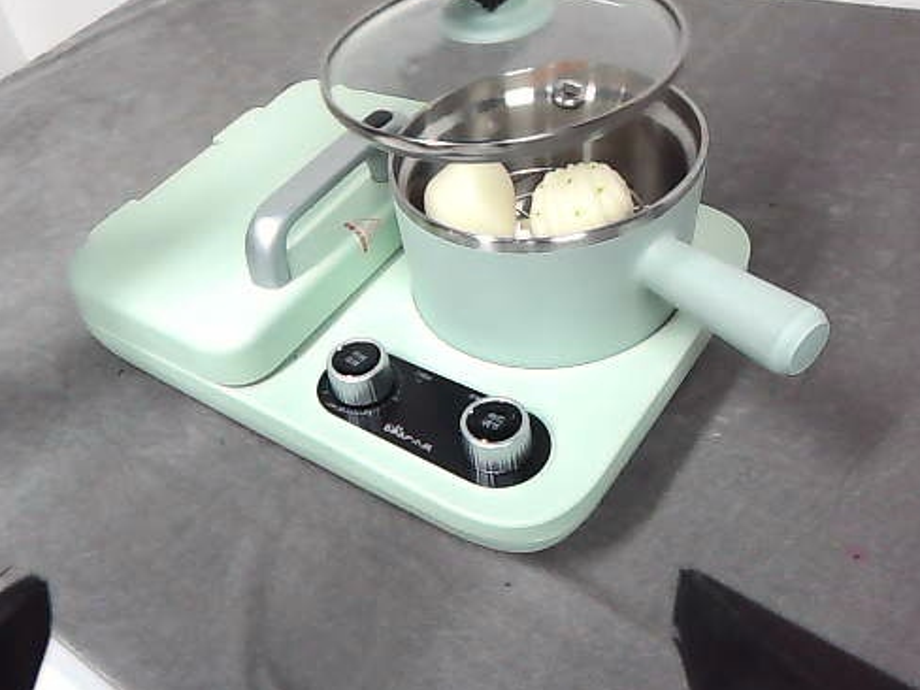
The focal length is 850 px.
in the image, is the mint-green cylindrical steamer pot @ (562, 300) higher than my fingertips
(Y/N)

Y

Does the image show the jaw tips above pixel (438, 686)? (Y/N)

Y

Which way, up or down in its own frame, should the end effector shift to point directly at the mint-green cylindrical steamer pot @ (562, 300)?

down

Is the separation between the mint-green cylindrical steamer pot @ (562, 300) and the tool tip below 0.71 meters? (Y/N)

Y

